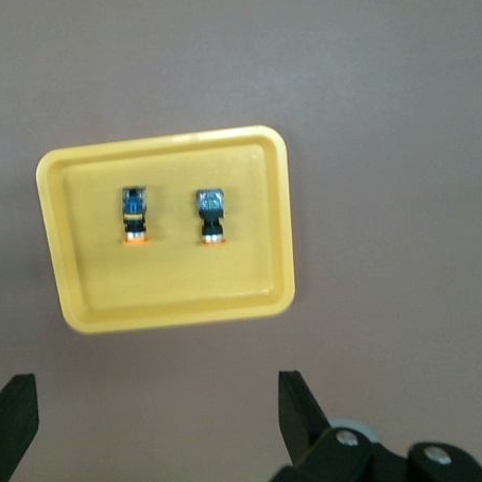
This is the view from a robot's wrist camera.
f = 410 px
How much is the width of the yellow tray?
13.1 inches
